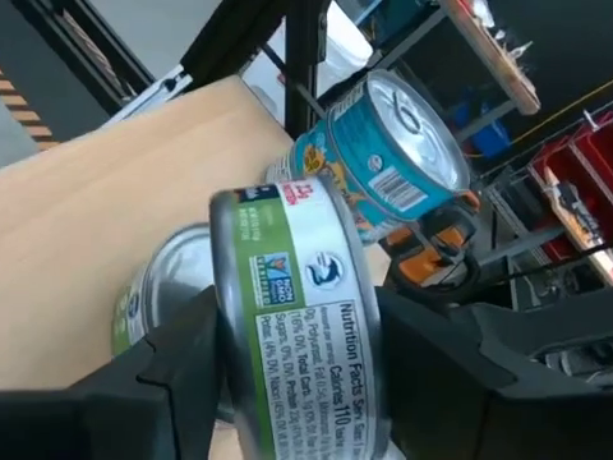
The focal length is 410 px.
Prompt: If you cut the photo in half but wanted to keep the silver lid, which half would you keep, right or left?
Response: left

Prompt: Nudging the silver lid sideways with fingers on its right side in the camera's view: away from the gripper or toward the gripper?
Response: away from the gripper

